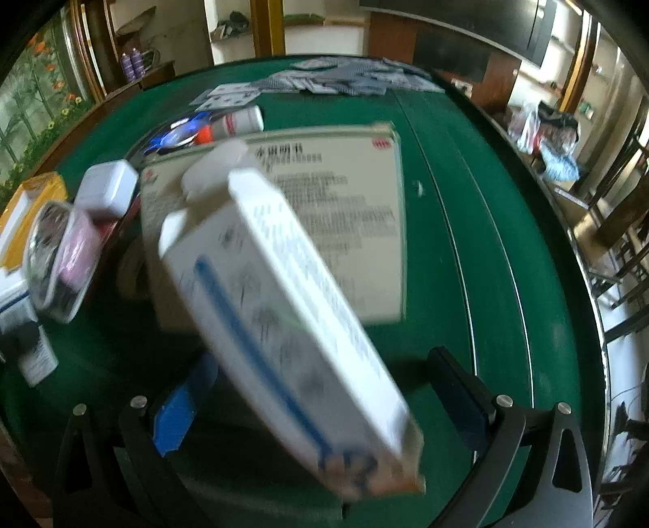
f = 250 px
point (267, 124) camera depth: 9.0 inches
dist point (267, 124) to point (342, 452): 11.0 inches
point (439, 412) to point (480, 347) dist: 1.8 inches
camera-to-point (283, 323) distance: 2.5 inches
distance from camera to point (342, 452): 2.5 inches
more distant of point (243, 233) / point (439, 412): point (439, 412)
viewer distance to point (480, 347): 4.6 inches
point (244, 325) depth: 2.6 inches
